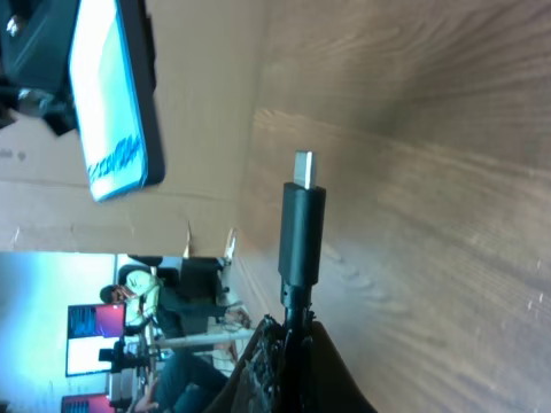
Input: Give a pixel on a phone, and its distance along the optical axis in m. Don't guess: give N/A if it isn't shown.
Output: (113, 92), 0.13m
Input: Give a pixel on a connector, and its distance along the optical axis in m. Don't guess: give N/A if it isn't shown.
Output: (302, 218), 0.09m
Input: Any idea how far the spot at (53, 350) is from the spot at (494, 61) in m? Just the number.
Output: 4.21
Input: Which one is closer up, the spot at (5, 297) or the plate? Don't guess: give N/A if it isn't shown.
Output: N/A
Input: I want to know how far the spot at (23, 304) is from the camera. Give it in m. Just the number.
Output: 3.47
